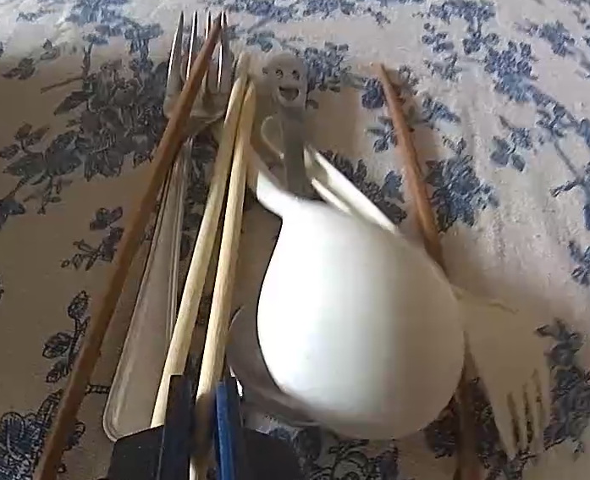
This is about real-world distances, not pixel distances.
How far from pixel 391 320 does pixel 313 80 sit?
14.4cm

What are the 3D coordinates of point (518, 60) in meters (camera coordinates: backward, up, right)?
(-0.266, 0.101, 0.130)

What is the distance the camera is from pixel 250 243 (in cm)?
17.1

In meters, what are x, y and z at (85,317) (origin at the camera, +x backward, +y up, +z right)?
(-0.149, -0.024, -0.064)

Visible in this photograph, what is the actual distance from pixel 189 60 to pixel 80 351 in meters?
0.149

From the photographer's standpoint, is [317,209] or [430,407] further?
[317,209]

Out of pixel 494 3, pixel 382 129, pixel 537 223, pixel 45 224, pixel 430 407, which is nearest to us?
pixel 430 407

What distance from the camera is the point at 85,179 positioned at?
7.18 inches

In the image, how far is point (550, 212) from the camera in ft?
0.643

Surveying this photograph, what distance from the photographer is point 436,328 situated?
0.125 m

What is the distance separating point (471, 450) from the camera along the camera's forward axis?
13.6 centimetres

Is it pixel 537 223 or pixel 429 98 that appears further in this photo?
pixel 429 98

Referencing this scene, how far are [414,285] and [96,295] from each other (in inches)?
3.76

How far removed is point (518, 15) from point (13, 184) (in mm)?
316

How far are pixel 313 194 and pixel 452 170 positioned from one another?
2.46 inches

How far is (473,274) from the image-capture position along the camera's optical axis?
17.3 centimetres

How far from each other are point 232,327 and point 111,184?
2.95 inches

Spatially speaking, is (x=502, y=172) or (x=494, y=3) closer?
(x=502, y=172)

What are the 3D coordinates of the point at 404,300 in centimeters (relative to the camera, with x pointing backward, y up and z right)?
(-12.3, -1.4, 2.7)

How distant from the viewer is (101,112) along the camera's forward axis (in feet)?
0.678

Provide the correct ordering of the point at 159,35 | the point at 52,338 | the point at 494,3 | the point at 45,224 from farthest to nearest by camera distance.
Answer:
the point at 494,3 → the point at 159,35 → the point at 45,224 → the point at 52,338

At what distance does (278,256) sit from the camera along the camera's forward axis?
0.138 metres

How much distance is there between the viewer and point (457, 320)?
133mm
